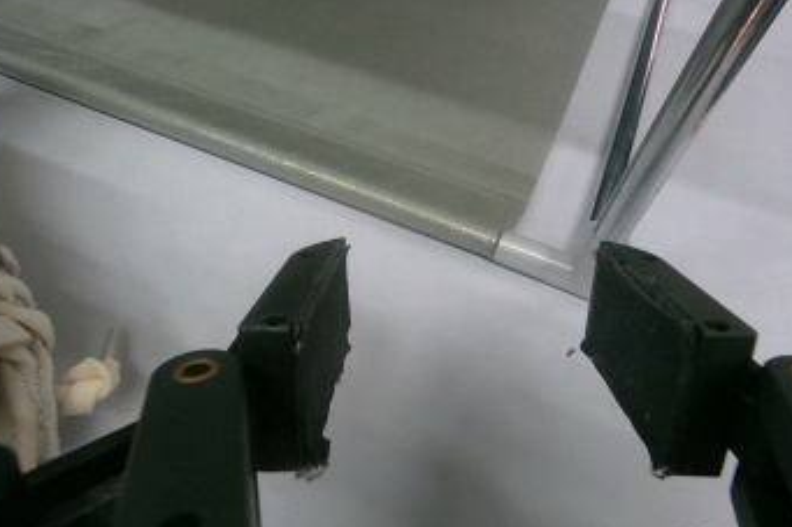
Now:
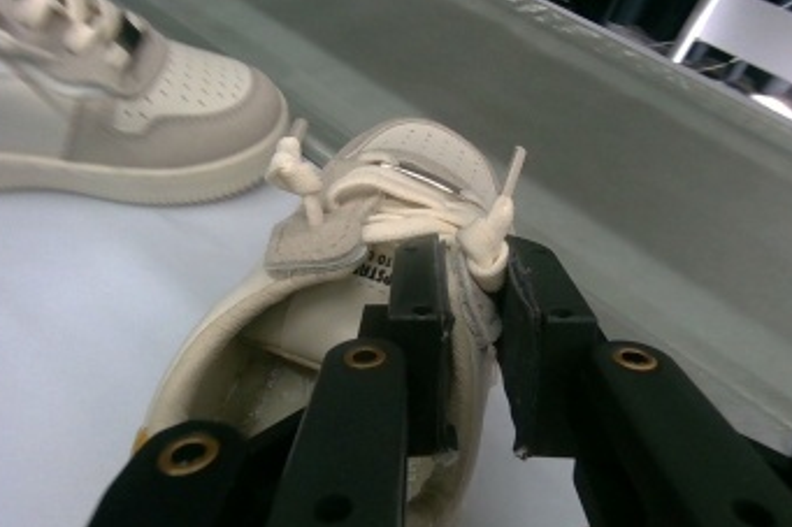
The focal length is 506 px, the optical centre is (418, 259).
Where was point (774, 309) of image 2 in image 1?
[508, 98]
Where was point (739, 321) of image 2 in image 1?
[467, 115]
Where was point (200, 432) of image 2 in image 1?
on the gripper
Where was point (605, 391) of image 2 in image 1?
on the gripper
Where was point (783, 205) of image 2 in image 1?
[535, 5]
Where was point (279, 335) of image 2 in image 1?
out of view
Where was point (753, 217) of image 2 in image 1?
[499, 21]
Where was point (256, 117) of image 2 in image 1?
out of view
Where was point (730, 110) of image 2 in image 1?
out of view
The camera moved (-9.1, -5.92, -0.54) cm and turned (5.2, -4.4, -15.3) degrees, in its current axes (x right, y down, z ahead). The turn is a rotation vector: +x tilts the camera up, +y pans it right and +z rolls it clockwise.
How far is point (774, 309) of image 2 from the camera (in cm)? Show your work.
In image 1: (508, 98)
Lens distortion: small
Corrected for the turn = (508, 98) rotated by (-5.2, 4.4, 15.3) degrees = (579, 178)
Shift in x = 579 - 774 = -195 px
Pixels from centre = 579 - 418 = 161 px
Depth = (focal length * move right - pixels from centre * move ahead) / shift = (506 * (-9.1) - 161 * (-0.54)) / (-195) = (-4604.6 - (-86.94)) / (-195) = -4517.66 / (-195) = 23.2 cm
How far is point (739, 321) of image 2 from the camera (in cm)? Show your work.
In image 1: (467, 115)
Lens distortion: small
Corrected for the turn = (467, 115) rotated by (-5.2, 4.4, 15.3) degrees = (535, 184)
Shift in x = 535 - 739 = -204 px
Pixels from centre = 535 - 418 = 117 px
Depth = (focal length * move right - pixels from centre * move ahead) / shift = (506 * (-9.1) - 117 * (-0.54)) / (-204) = (-4604.6 - (-63.18)) / (-204) = -4541.42 / (-204) = 22.3 cm
